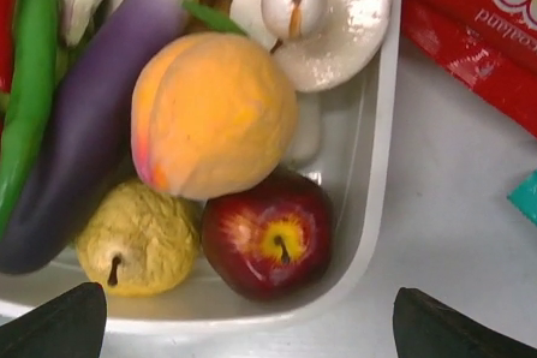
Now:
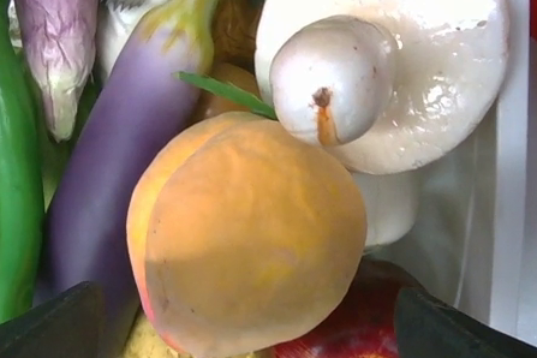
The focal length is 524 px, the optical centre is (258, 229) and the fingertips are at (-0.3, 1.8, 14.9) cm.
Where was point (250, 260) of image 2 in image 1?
[234, 102]
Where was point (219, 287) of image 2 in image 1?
[211, 119]
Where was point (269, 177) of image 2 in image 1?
[249, 57]
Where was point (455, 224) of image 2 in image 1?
[343, 159]
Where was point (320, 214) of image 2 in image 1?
[277, 88]
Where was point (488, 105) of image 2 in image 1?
[376, 49]
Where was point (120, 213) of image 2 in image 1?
[123, 92]
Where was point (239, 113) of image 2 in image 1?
[221, 32]
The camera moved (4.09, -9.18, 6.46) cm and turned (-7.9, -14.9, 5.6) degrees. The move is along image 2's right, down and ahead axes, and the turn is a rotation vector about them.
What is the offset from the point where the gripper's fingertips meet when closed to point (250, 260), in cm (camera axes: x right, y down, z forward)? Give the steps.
In image 1: (234, 102)
Lens distortion: small
Without the rotation = (234, 102) rotated by (7.9, 14.9, -5.6) degrees = (357, 15)
Disparity in y = 15 - 260 = -245 px
Pixels from centre = 15 - 229 = -214 px
Depth = (focal length * move down - pixels from centre * move ahead) / disparity = (524 * (-9.18) - (-214) * 6.46) / (-245) = (-4810.32 - (-1382.44)) / (-245) = -3427.88 / (-245) = 14.0 cm
Right of the camera = (x - centre x) * depth / focal length = (250 - 258) * 14.0 / 524 = -0.2 cm
Down from the camera = (y - centre y) * depth / focal length = (260 - 229) * 14.0 / 524 = 0.8 cm
Offset = (right, down, depth) - fingertips = (-0.2, 0.8, 14.0) - (-0.3, 1.8, 14.9) = (0.1, -1.0, -0.9) cm
Would closing now pinch that exact spot? maybe
